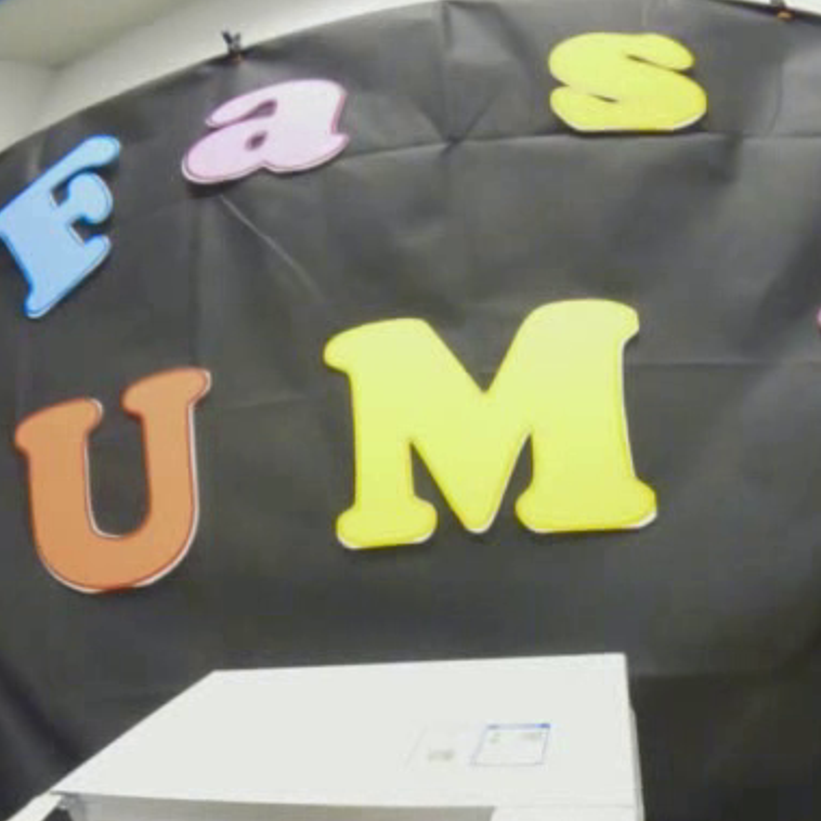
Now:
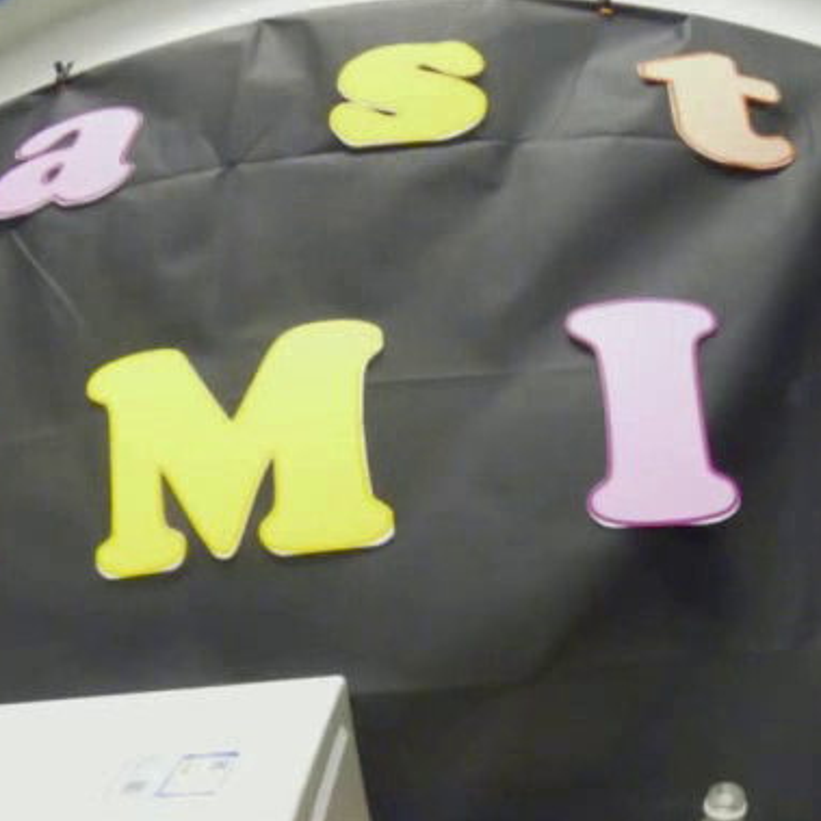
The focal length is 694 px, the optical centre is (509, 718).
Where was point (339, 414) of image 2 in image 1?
[599, 393]
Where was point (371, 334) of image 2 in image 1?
[626, 316]
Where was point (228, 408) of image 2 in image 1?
[481, 381]
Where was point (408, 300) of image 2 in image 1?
[658, 284]
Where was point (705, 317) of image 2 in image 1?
out of view
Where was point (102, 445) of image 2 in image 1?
[344, 412]
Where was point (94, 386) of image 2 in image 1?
[332, 353]
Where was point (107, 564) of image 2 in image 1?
[348, 533]
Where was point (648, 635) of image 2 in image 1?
out of view
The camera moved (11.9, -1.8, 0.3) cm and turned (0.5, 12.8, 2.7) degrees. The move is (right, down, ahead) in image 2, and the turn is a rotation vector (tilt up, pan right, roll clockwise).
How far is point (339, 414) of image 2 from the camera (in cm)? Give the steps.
In image 1: (599, 393)
Lens distortion: too large to triangulate
Depth by eye ≈ 71.8 cm
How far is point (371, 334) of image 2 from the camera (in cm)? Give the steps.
In image 1: (626, 316)
Lens distortion: too large to triangulate
Depth by eye ≈ 68.2 cm
